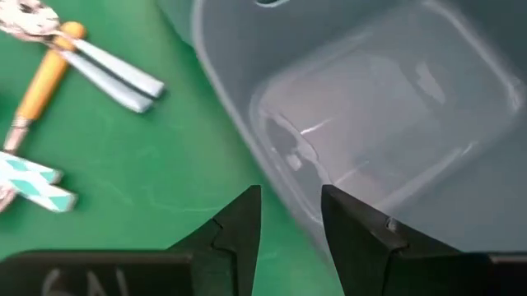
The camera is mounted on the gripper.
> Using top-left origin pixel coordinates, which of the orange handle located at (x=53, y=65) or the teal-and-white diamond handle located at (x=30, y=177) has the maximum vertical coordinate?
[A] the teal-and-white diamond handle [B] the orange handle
A
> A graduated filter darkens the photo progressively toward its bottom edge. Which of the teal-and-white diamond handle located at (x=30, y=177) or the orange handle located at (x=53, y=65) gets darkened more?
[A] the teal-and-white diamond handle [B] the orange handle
A
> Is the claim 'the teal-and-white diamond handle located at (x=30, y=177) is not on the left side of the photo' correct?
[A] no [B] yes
A
